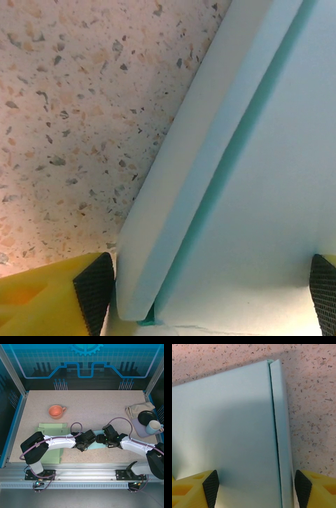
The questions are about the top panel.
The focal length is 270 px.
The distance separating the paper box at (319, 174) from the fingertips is 47 millimetres.
